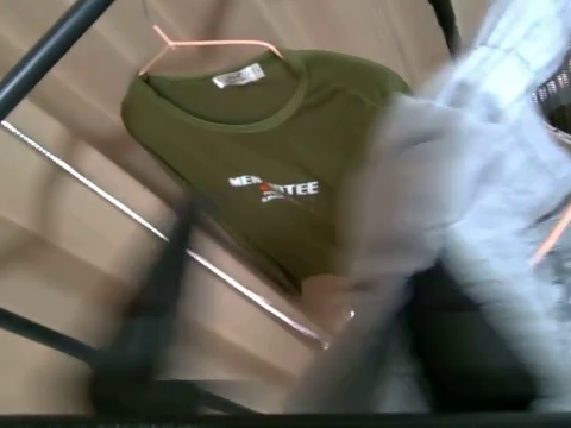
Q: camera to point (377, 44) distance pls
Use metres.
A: 0.782 m
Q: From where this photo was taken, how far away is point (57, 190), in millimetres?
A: 503 mm
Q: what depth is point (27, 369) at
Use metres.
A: 0.562 m
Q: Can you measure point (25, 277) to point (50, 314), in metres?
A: 0.077 m
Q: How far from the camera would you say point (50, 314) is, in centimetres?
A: 58.4 cm
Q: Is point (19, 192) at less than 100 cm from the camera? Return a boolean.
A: true
